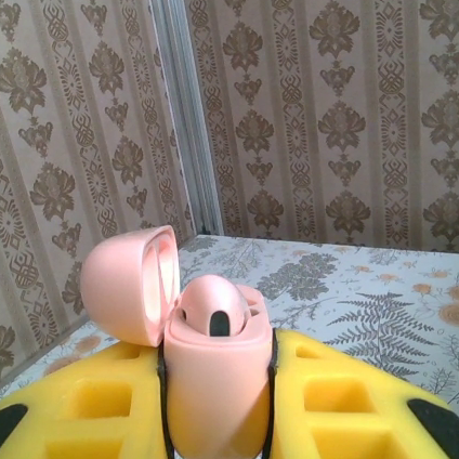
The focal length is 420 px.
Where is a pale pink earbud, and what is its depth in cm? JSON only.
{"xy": [215, 309], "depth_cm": 7.8}
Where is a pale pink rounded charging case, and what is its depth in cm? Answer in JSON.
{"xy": [218, 401], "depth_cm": 7.2}
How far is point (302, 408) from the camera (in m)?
0.06
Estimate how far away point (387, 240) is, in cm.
64.0
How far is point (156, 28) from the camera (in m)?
0.68
